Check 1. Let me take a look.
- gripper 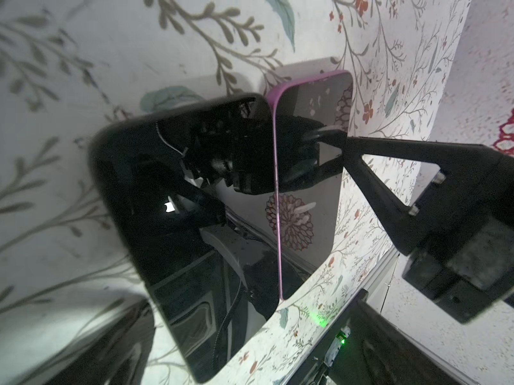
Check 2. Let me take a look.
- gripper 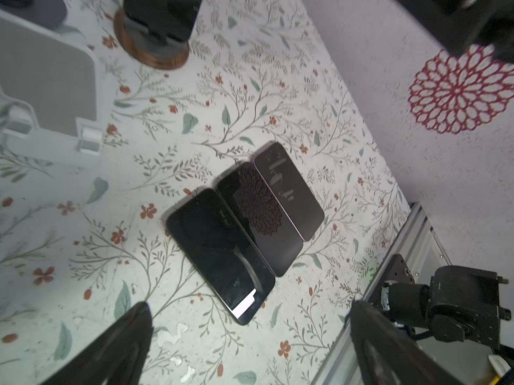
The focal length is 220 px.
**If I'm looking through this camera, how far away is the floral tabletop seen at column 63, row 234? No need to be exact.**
19 centimeters

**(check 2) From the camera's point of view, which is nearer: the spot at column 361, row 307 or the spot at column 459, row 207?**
the spot at column 361, row 307

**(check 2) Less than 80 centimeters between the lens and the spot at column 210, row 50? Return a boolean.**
true

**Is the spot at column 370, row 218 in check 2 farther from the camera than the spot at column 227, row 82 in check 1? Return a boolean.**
true

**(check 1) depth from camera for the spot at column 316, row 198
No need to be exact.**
15 centimeters

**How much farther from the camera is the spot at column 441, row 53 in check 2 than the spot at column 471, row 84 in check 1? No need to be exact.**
10 centimeters

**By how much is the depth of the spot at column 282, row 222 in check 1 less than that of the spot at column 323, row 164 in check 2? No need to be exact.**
29 centimeters

